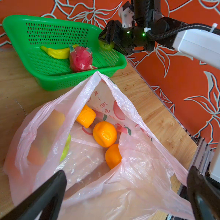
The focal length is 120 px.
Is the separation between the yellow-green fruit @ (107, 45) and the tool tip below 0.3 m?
No.
